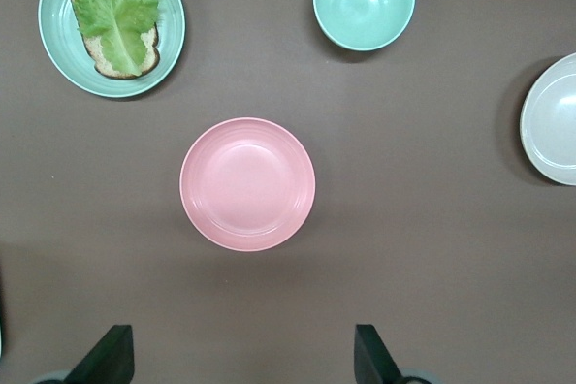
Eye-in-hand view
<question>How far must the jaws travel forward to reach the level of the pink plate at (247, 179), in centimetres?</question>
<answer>~41.6 centimetres</answer>
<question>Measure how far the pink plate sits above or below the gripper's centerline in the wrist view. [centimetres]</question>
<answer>Up by 4.4 centimetres</answer>
